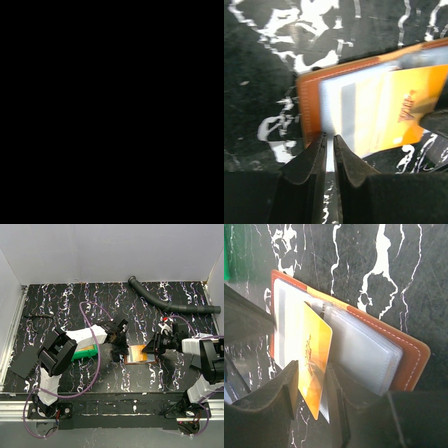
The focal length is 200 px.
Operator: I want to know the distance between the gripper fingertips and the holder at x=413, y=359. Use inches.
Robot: 2.9 inches.
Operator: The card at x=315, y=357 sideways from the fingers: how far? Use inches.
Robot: Right by 0.3 inches.
